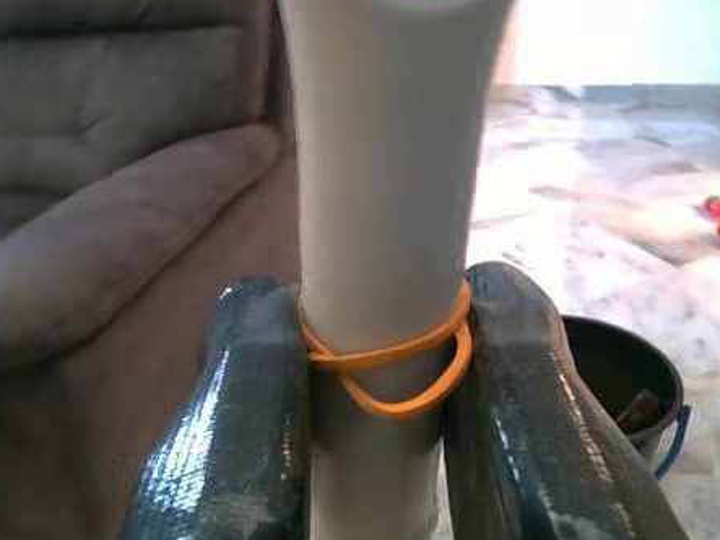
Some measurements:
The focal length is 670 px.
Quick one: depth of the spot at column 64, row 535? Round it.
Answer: 91 centimetres
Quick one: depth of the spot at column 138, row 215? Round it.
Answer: 89 centimetres
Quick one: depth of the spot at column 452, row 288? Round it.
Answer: 8 centimetres
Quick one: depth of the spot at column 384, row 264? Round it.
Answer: 7 centimetres
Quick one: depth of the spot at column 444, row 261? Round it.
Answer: 7 centimetres
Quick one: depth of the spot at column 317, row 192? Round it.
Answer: 7 centimetres
